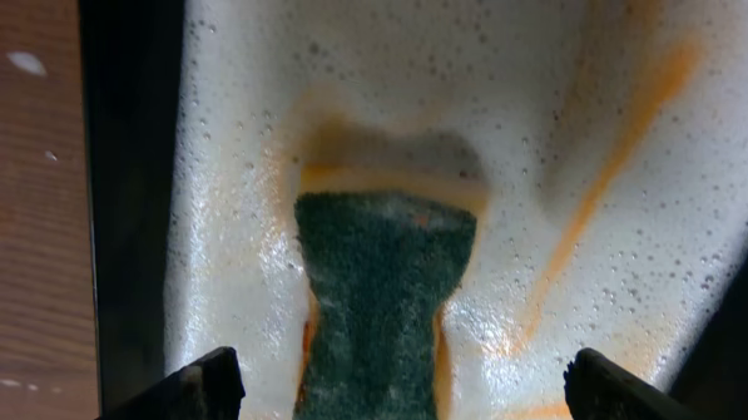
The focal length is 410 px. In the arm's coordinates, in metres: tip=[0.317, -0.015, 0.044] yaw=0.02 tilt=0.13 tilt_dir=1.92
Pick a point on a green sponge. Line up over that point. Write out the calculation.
Green sponge: at (385, 238)
Spot straight below the gripper: (404, 315)
Offset right in the picture ≈ -0.006 m
Offset up in the picture ≈ 0.023 m
Picture right, in the arm's axes = (cos(yaw), sin(yaw)) = (cos(0.02), sin(0.02)) = (1.000, 0.020)
Picture up, in the arm's axes = (-sin(yaw), cos(yaw)) = (-0.020, 1.000)
Move = offset right × picture right + offset up × picture up = -0.006 × (1.000, 0.020) + 0.023 × (-0.020, 1.000) = (-0.006, 0.023) m
Target = tip + move = (0.317, -0.015) + (-0.006, 0.023) = (0.311, 0.008) m
Length of the move = √((-0.006)² + 0.023²) = 0.024 m
Already lined up (within 0.02 m)? 0.024 ≥ 0.02, so no
